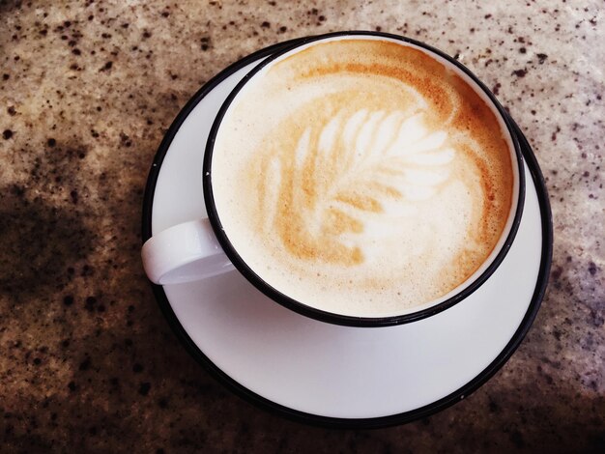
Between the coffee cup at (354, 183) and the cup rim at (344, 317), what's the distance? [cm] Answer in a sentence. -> It comes to 5.1 cm.
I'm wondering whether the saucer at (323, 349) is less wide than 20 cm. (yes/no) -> yes
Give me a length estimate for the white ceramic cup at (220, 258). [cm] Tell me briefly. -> Maybe 12.9 cm.
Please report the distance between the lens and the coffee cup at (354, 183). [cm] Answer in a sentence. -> The camera is 29.8 cm from the coffee cup at (354, 183).
